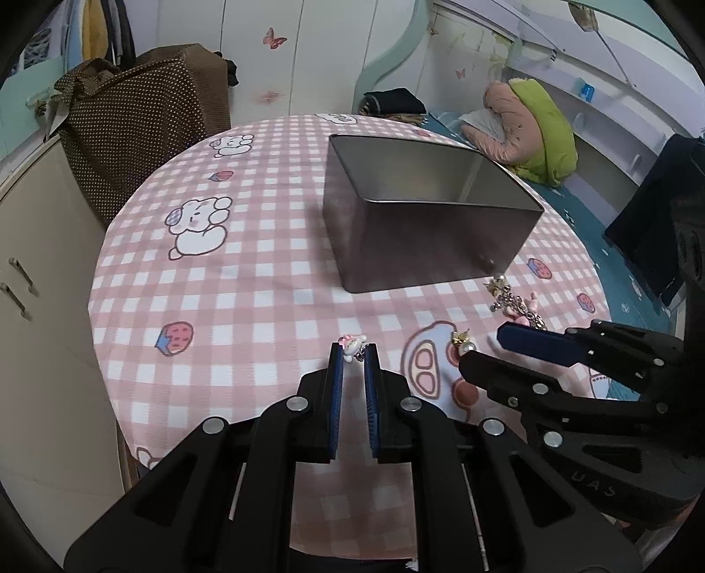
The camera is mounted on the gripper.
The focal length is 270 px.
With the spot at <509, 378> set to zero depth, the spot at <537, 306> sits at 3 inches.
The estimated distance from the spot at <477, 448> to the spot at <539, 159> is 60 inches.
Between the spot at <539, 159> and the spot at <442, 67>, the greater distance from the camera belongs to the spot at <442, 67>.
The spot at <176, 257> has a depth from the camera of 7 inches.
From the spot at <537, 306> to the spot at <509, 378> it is 5 inches.
